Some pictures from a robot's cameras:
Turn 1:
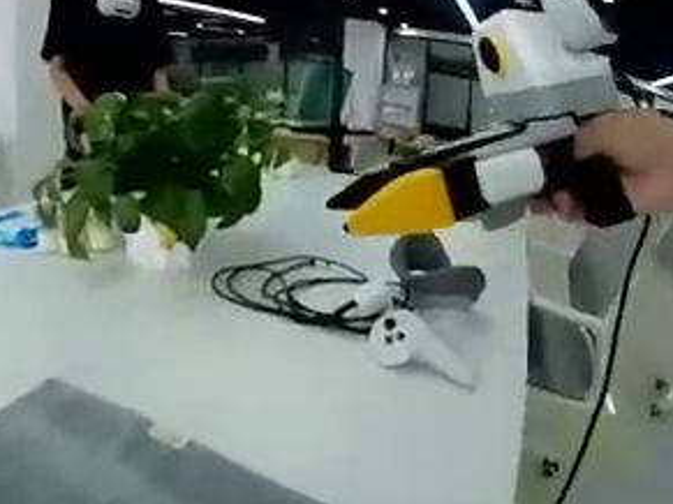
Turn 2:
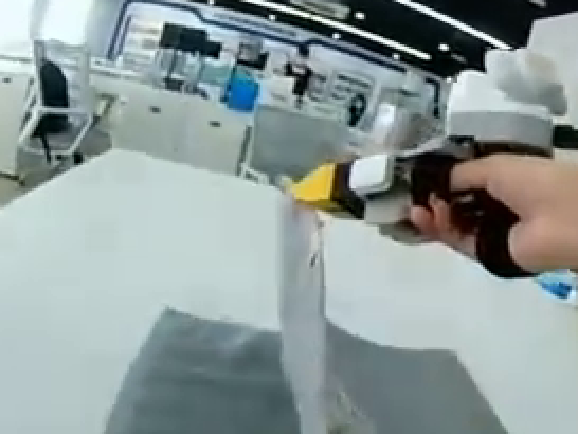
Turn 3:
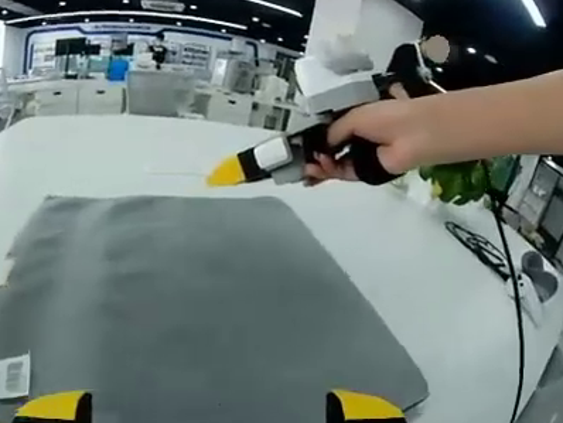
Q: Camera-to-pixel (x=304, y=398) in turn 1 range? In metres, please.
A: 0.47 meters
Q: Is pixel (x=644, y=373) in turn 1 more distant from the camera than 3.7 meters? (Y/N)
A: N
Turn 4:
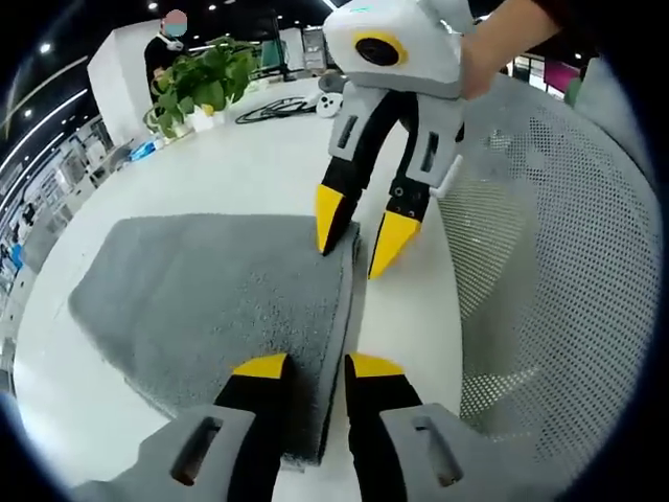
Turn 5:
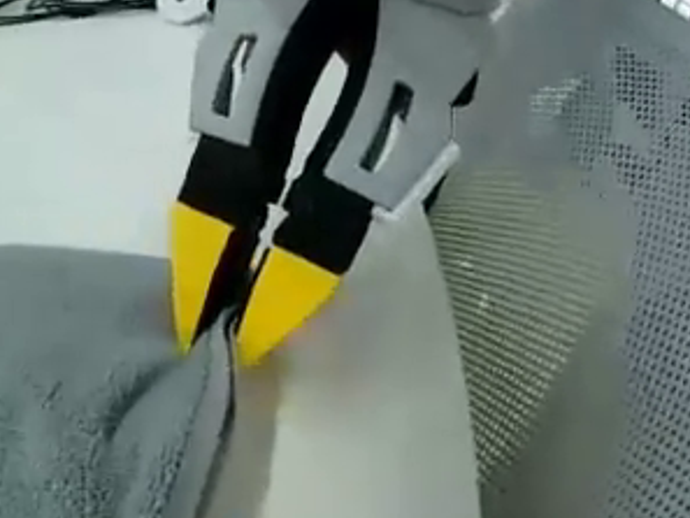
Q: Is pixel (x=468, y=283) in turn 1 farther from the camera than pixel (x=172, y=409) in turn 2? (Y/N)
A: Y
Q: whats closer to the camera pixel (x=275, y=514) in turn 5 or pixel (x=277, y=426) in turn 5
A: Pixel (x=275, y=514) in turn 5
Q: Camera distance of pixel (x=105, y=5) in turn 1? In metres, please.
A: 1.44 meters
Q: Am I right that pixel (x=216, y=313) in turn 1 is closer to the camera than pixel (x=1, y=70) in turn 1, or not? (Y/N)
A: Y
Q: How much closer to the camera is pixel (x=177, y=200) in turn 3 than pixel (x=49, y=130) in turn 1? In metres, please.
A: 2.41 meters
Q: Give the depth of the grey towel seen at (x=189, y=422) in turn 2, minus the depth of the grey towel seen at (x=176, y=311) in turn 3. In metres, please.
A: 0.09 meters
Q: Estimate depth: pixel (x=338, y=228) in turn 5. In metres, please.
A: 0.14 meters
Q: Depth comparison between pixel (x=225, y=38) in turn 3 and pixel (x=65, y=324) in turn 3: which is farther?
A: Pixel (x=225, y=38) in turn 3
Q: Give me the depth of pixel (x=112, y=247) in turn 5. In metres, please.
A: 0.19 meters
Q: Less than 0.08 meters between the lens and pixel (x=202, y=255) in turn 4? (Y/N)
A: N
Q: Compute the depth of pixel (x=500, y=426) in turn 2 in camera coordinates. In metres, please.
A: 0.39 meters
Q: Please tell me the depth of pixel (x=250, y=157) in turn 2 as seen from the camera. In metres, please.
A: 2.48 meters
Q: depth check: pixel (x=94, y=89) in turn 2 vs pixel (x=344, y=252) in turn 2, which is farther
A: Pixel (x=94, y=89) in turn 2
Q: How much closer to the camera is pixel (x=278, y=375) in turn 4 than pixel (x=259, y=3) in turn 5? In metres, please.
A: 0.05 meters
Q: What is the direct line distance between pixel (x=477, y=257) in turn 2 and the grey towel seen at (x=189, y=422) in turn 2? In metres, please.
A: 0.24 meters
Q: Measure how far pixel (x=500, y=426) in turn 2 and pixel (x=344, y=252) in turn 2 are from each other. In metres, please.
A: 0.48 meters
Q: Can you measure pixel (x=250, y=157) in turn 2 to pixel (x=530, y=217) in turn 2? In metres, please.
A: 2.33 meters
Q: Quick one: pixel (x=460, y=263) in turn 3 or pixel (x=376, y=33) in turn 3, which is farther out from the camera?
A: Pixel (x=376, y=33) in turn 3
